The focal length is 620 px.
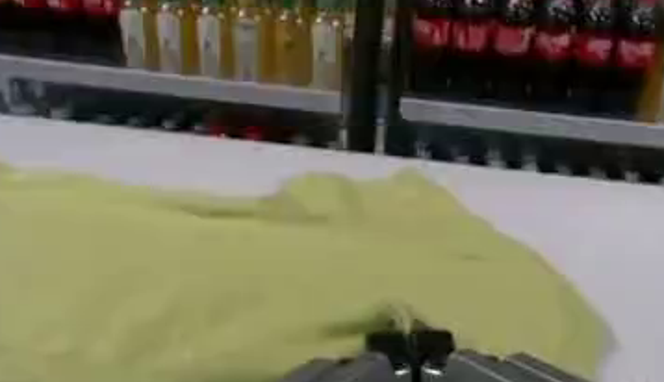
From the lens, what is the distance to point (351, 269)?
1.377ft

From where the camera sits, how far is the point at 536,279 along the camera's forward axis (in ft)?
1.347

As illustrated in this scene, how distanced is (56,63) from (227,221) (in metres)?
0.881

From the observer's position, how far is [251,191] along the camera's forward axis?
1.777 feet

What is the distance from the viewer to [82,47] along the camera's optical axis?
4.055ft

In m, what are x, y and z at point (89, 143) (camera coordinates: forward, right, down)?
(0.629, -0.235, -0.046)

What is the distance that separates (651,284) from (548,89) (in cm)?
71.8

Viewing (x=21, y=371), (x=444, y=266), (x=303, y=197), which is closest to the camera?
(x=21, y=371)

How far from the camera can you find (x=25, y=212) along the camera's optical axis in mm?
466

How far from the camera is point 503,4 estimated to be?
104.9 cm

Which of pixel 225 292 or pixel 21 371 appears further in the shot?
pixel 225 292

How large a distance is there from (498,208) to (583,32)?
0.642 meters

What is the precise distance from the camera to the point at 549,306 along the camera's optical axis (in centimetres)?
37.9

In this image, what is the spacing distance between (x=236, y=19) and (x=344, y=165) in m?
0.637

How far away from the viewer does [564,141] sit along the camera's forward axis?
1.262 meters

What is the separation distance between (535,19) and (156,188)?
0.778 metres

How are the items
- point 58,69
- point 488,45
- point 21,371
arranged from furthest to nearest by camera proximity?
point 58,69 → point 488,45 → point 21,371

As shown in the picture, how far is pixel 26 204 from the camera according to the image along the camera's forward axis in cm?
47.6

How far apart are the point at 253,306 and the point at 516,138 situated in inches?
40.03

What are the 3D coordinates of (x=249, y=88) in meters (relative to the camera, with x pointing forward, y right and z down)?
(1.144, -0.146, -0.186)

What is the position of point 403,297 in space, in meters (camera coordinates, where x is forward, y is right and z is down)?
(0.390, 0.046, 0.068)

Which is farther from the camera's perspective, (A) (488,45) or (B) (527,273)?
(A) (488,45)

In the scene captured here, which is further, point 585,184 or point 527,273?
point 585,184
